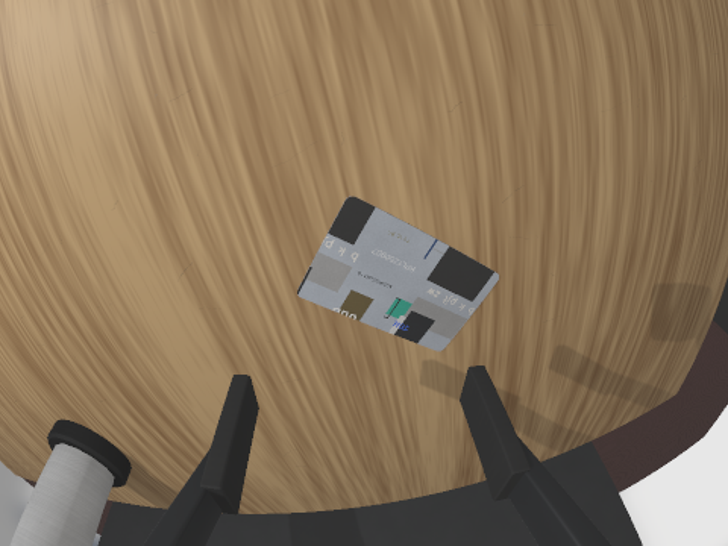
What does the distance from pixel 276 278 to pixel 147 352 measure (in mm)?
99

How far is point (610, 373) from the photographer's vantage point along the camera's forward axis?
0.220 m

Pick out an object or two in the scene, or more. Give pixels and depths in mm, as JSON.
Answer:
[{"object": "card", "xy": [395, 276], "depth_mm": 157}]

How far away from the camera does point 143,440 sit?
0.213 m

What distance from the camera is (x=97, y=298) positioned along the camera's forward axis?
0.487ft

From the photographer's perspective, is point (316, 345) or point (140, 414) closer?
point (316, 345)

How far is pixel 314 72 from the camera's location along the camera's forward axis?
0.368 ft

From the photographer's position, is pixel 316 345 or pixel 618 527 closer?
pixel 316 345

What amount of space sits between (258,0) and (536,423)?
12.60 inches

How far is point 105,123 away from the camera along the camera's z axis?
0.355ft

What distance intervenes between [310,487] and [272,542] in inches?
14.64

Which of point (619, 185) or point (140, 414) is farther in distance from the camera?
point (140, 414)

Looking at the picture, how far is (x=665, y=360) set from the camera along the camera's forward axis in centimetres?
22.8

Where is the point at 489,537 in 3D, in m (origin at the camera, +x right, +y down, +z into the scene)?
(0.208, 0.419, 0.406)

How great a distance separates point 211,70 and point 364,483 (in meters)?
0.303

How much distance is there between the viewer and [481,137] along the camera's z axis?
129 mm

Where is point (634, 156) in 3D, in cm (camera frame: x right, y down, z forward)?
(14.6, -6.1, 13.6)

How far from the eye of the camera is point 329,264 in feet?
0.495
